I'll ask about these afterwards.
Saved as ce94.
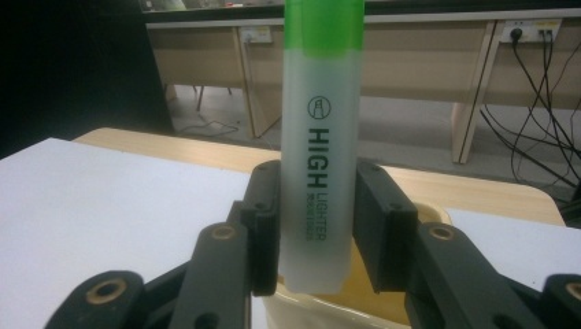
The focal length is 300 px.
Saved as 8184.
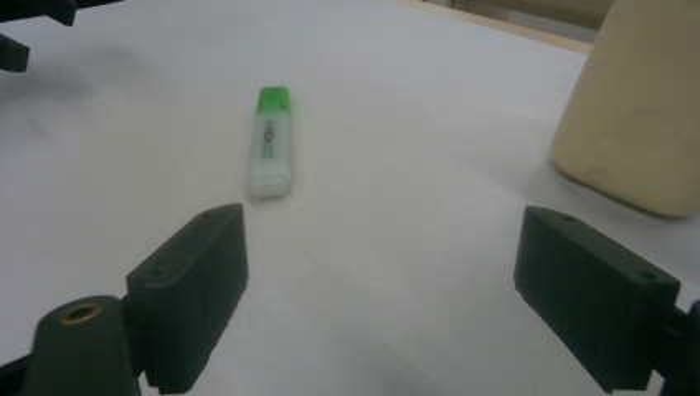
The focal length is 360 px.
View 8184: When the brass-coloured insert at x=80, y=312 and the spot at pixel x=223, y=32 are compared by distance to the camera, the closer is the brass-coloured insert at x=80, y=312.
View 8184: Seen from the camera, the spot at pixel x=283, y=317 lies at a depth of 15.9 cm.
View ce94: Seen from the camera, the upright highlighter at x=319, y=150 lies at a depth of 8.5 cm.
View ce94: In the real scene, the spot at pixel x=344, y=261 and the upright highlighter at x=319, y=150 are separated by 3.6 cm, point to point.
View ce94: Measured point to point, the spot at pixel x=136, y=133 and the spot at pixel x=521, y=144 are 201.2 cm apart.
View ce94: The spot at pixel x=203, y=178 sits 40.4 cm from the camera.
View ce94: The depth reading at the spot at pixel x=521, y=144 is 172.8 cm.
